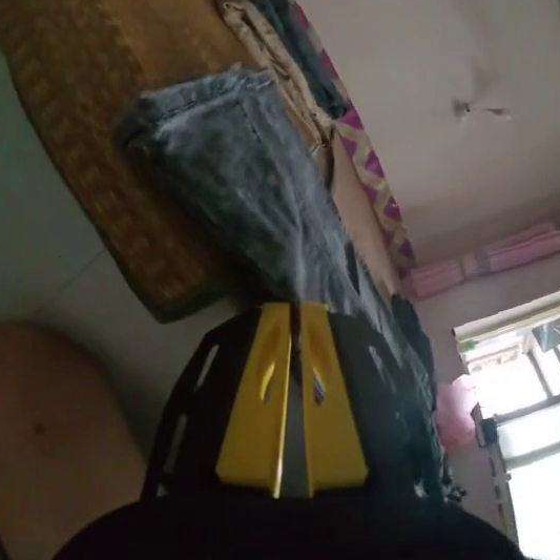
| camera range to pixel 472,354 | 8.2 ft |
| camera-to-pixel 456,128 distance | 8.0 ft |
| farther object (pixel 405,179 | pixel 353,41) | Pixel 405,179 |
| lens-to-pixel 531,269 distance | 8.3 ft |
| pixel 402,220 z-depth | 10.2 ft |
